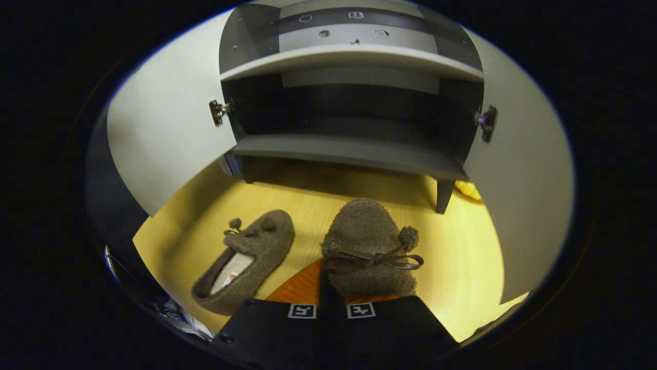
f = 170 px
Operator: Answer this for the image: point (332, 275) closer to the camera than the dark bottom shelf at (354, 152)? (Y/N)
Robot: Y.
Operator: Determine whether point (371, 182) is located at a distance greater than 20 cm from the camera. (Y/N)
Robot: Y.
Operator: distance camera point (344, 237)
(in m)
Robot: 0.138
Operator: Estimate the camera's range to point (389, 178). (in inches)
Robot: 15.1
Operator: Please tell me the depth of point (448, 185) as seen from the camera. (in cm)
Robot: 23.9
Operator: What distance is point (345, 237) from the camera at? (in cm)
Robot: 13.8
